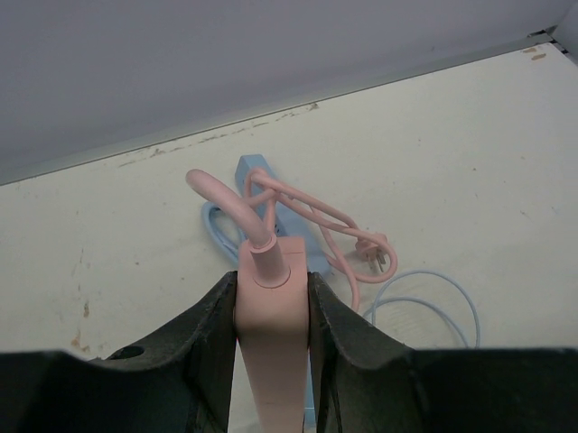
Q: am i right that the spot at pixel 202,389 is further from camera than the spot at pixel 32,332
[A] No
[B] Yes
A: [A]
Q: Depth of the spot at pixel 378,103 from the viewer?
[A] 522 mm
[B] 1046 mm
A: [A]
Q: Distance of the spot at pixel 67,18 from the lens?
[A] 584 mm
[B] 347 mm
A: [B]
